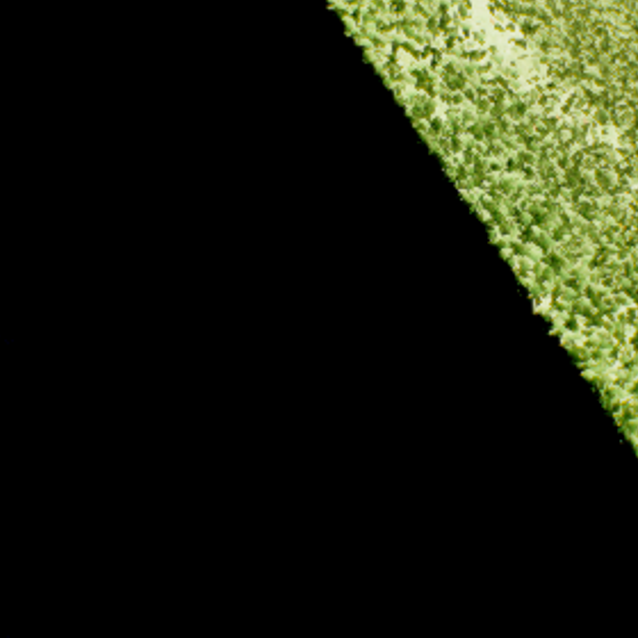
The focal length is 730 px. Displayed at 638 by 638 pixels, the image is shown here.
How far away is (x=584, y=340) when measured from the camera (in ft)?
17.3

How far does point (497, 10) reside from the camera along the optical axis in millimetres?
7533

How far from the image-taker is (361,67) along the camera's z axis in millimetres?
5047

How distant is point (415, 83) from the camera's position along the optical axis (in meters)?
5.47

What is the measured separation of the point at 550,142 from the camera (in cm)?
654

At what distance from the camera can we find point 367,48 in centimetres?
514
